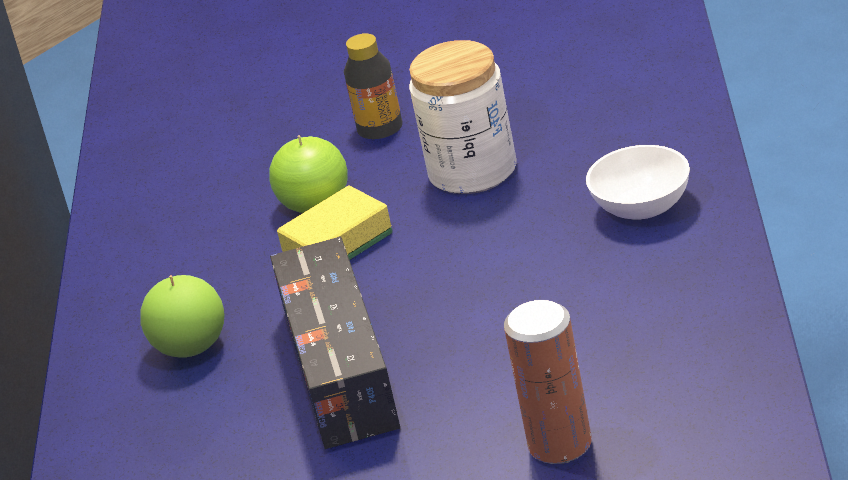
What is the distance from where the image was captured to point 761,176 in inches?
156.84

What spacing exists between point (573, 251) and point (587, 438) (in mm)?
287

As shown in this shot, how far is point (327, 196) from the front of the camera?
2346 mm

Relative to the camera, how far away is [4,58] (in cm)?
294.4

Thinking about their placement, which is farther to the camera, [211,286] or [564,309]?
[211,286]

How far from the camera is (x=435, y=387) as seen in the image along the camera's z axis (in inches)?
83.42

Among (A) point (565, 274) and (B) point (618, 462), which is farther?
(A) point (565, 274)

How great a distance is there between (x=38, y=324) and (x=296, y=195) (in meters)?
0.658

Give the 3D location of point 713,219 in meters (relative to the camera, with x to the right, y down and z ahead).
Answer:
(0.265, -0.019, 2.250)

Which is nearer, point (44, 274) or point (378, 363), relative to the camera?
point (378, 363)

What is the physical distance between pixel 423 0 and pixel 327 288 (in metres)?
0.621

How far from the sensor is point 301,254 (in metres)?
2.203

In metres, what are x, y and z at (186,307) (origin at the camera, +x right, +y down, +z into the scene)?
(-0.210, 0.060, 2.178)

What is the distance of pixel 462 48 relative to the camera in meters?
2.333

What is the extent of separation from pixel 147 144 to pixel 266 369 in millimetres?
440

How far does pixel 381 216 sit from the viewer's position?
2307mm

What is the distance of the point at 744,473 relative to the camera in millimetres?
1956
